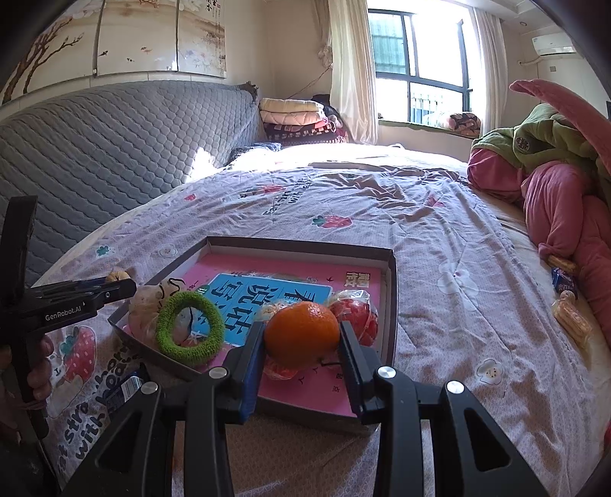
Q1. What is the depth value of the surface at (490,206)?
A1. About 51.0 cm from the camera.

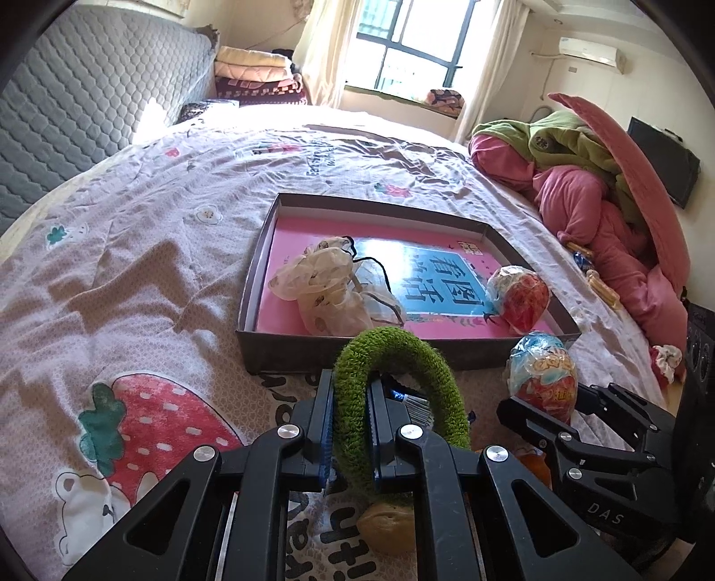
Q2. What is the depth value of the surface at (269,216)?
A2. About 26.3 cm from the camera.

